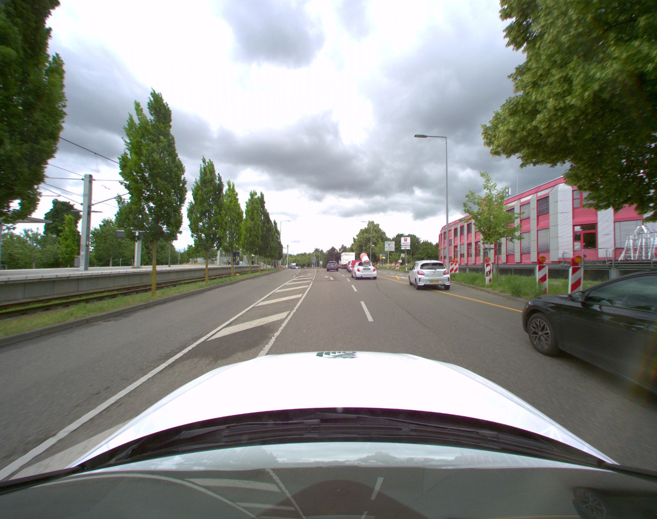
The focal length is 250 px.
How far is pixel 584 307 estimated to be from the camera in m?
3.15

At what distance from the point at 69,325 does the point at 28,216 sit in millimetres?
2781

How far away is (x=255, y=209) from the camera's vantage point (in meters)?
27.2

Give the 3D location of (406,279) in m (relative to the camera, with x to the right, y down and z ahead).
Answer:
(5.48, 1.59, 18.30)

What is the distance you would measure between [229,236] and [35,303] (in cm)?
1223

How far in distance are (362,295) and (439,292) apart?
12.0 ft

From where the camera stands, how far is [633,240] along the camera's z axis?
17.4 meters

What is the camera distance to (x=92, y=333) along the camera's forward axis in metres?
5.15

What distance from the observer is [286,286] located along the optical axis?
45.4 ft

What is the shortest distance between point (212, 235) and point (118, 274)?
235 inches

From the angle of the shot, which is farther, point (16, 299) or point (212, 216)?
point (212, 216)

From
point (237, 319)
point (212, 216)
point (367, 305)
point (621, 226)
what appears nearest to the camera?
point (237, 319)

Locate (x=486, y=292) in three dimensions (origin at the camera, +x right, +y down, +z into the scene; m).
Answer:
(6.72, 1.50, 10.76)

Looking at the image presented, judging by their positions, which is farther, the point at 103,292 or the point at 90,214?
the point at 90,214

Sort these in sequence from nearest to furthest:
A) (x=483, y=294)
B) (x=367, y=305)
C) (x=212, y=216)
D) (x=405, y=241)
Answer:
(x=367, y=305), (x=483, y=294), (x=212, y=216), (x=405, y=241)

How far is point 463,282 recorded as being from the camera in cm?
1431

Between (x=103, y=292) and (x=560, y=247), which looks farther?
(x=560, y=247)

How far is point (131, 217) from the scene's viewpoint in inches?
400

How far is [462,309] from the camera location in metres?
7.30

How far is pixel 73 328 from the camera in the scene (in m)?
5.62

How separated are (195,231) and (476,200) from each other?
17.3m

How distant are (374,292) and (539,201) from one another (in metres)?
21.3

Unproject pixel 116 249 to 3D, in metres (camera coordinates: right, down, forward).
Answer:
(-29.74, -1.10, 33.79)
